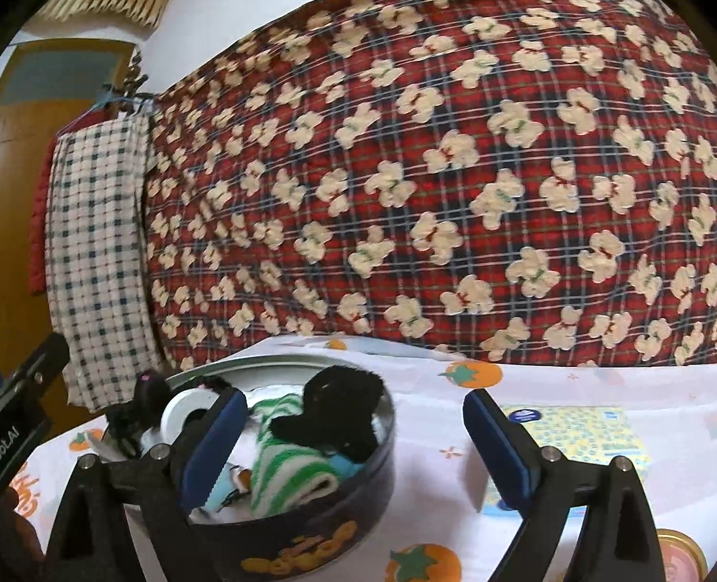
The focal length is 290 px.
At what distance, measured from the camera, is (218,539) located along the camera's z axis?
9.0 cm

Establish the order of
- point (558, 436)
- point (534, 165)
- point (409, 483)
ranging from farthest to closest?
point (534, 165) > point (409, 483) > point (558, 436)

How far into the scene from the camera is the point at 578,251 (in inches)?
12.27

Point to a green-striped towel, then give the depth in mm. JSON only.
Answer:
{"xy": [282, 472], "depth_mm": 128}

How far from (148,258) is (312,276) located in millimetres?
627

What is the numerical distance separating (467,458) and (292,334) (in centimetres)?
46.8

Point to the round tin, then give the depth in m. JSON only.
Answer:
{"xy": [322, 542], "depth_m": 0.120}

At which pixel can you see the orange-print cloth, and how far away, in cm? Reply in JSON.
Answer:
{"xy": [445, 505], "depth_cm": 17.0}

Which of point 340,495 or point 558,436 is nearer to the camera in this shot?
point 340,495

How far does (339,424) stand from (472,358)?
0.31m

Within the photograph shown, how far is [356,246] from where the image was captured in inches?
17.95

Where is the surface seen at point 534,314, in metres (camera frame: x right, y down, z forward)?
(0.251, 0.030, 0.361)

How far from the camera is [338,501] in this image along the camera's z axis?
12.2cm

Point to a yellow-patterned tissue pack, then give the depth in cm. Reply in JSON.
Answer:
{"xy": [583, 433], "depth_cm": 14.8}

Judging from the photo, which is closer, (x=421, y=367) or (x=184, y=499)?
(x=184, y=499)

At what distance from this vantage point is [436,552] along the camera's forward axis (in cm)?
12.8

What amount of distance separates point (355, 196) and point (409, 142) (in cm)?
12.0

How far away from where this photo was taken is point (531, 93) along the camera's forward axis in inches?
11.12

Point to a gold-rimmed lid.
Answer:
[683, 567]

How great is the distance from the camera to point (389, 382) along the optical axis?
0.39 meters

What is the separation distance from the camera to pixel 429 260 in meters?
0.41

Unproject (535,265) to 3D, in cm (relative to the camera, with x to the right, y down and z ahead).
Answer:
(24.1, -3.9, 34.4)
